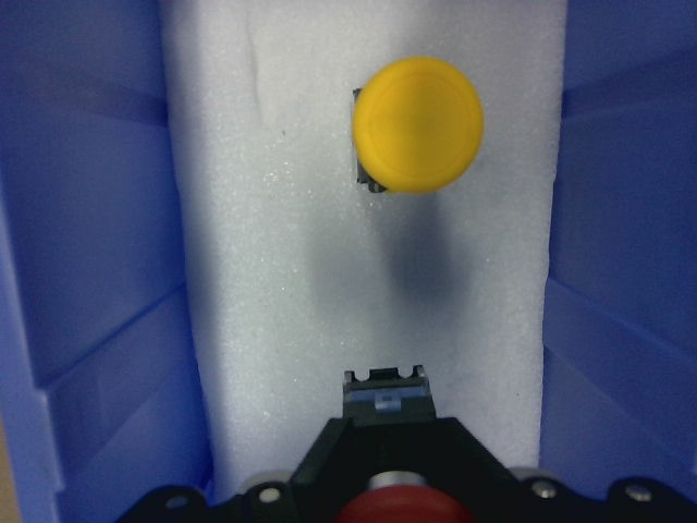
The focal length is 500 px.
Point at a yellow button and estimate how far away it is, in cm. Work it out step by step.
Position in the image: (417, 113)
Opposite edges: (418, 57), (418, 192)
Span in the image = 192 - 57 = 135 px
True span ≈ 3.8 cm
Distance = focal length × true span / span in the image = 500 × 3.8 / 135 = 14.1 cm
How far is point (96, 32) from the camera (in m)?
0.165
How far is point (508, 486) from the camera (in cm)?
11.4
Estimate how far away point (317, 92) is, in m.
0.216
